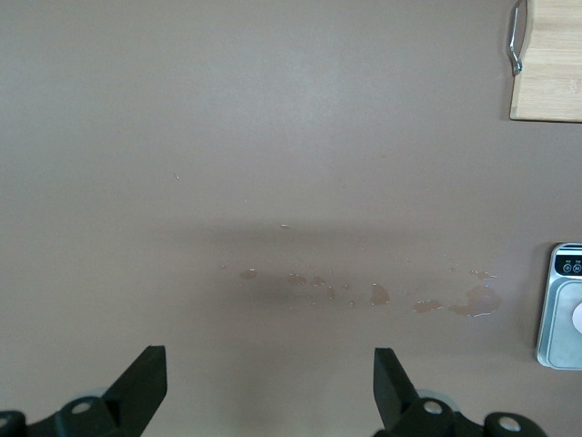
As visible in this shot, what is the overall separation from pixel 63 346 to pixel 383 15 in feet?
2.364

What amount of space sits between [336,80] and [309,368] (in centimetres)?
45.6

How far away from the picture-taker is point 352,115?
51.0 centimetres

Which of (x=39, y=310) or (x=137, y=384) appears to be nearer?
(x=137, y=384)

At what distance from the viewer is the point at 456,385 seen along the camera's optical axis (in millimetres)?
590

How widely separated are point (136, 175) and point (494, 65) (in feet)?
1.783

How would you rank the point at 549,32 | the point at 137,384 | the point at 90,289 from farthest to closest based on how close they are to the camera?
the point at 90,289 > the point at 549,32 > the point at 137,384

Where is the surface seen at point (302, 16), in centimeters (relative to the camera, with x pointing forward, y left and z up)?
(48.6, -1.2, 28.5)

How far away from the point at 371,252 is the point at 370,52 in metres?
0.292

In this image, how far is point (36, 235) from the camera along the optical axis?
1.814 ft

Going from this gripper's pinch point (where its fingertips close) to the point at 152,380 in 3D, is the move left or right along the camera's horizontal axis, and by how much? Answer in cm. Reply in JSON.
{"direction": "left", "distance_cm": 4.5}

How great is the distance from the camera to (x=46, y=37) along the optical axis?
0.497m

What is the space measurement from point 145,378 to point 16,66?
0.581m

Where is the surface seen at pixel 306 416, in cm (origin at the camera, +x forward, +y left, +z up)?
(60.6, -2.3, -33.6)

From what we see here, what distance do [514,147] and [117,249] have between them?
2.045 feet

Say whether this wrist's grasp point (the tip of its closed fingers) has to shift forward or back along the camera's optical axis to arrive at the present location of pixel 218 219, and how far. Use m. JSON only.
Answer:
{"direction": "forward", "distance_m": 0.379}

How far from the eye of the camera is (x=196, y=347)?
1.920 ft

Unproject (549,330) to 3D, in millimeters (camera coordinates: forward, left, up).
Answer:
(535, -392, -165)

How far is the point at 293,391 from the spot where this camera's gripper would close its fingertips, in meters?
0.488

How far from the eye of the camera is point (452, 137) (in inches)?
20.19

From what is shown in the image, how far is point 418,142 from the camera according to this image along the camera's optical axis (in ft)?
1.691

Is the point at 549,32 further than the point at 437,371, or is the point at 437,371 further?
the point at 437,371

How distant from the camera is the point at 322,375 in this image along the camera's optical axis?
0.591 m

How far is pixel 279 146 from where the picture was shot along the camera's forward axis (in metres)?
0.520

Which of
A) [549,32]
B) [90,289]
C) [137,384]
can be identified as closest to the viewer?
[137,384]

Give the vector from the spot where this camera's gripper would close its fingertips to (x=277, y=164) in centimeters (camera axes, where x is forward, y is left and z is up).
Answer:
(36.1, 1.3, 14.9)

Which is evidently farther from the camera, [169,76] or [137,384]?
[169,76]
